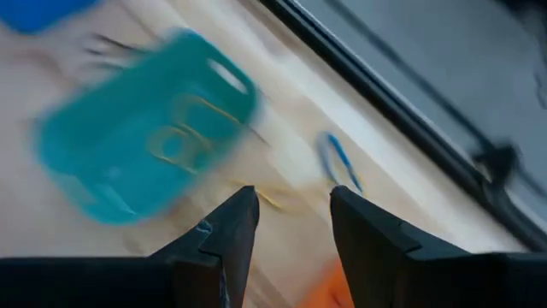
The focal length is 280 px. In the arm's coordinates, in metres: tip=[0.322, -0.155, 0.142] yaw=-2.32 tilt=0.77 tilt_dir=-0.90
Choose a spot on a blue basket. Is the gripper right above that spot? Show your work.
Blue basket: at (27, 15)
Where the gripper would land: (259, 239)
Gap right in the picture: about -0.224 m
Gap up in the picture: about 0.189 m
Picture right, in the arm's axes = (cos(yaw), sin(yaw)) = (cos(-2.32), sin(-2.32)) = (-0.681, -0.732)
Picture up, in the arm's axes = (-sin(yaw), cos(yaw)) = (0.732, -0.681)
Move = gap right * picture right + gap up * picture up = -0.224 * (-0.681, -0.732) + 0.189 * (0.732, -0.681) = (0.291, 0.035) m
Goal = tip + move = (0.322, -0.155) + (0.291, 0.035) = (0.613, -0.120) m
Length of the move = sqrt(0.291^2 + 0.035^2) = 0.293 m
Lined up (within 0.02 m)? 0.293 >= 0.02, so no
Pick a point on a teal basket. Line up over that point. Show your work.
Teal basket: at (122, 183)
Where the gripper would land: (259, 239)
Gap right in the picture: about -0.121 m
Gap up in the picture: about 0.042 m
Picture right, in the arm's axes = (cos(yaw), sin(yaw)) = (cos(-2.32), sin(-2.32)) = (-0.681, -0.732)
Picture up, in the arm's axes = (-sin(yaw), cos(yaw)) = (0.732, -0.681)
Move = gap right * picture right + gap up * picture up = -0.121 * (-0.681, -0.732) + 0.042 * (0.732, -0.681) = (0.113, 0.060) m
Goal = tip + move = (0.322, -0.155) + (0.113, 0.060) = (0.435, -0.095) m
Length of the move = sqrt(0.113^2 + 0.060^2) = 0.128 m
Already lined up (within 0.02 m)? 0.128 >= 0.02, so no
